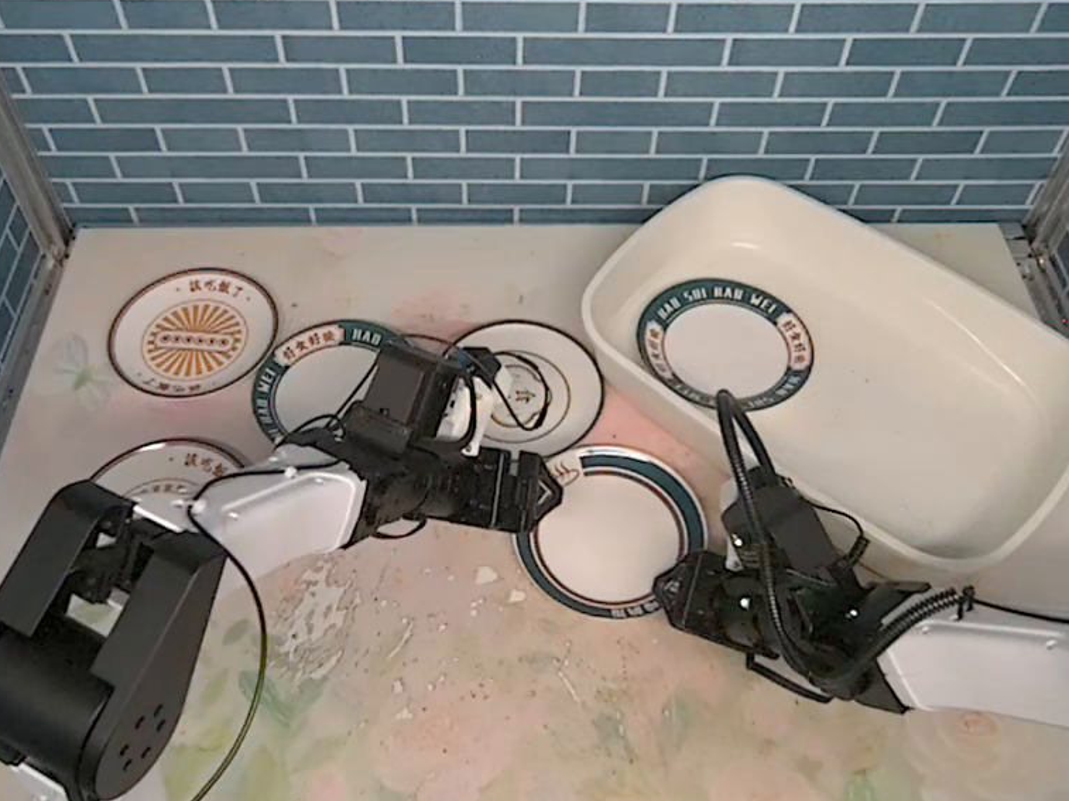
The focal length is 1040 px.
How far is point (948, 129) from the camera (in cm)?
116.4
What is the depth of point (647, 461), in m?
1.03
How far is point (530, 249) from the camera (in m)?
1.23
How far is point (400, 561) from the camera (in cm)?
96.2
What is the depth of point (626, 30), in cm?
106.0
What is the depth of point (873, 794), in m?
0.84
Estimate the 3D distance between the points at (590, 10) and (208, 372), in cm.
54.4
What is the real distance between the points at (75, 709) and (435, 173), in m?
0.82
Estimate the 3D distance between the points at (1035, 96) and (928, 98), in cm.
11.5
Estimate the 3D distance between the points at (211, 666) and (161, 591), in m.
0.45
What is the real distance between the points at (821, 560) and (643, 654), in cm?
24.2
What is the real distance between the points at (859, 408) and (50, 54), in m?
0.92
